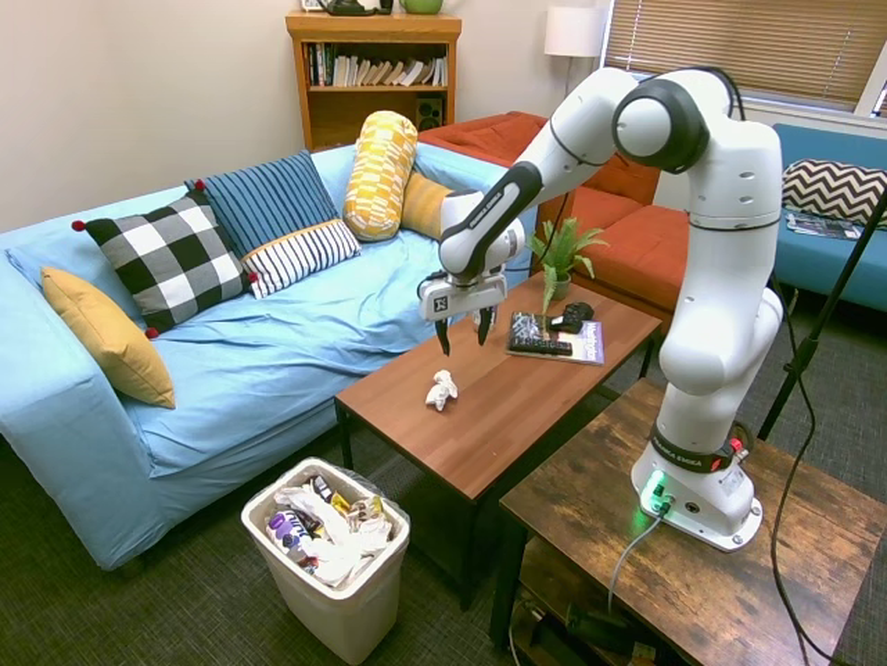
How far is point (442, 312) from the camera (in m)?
1.146
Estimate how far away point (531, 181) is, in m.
0.844
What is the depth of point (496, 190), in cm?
87.8
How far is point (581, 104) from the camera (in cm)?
76.9
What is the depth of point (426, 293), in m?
1.114
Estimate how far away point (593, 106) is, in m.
0.759
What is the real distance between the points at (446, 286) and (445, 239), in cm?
17.0
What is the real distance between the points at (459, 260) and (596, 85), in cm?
34.5
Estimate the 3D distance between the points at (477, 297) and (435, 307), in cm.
9.9
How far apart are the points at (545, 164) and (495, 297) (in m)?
0.401
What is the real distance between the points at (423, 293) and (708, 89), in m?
0.609
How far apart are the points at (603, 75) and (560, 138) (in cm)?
9.7
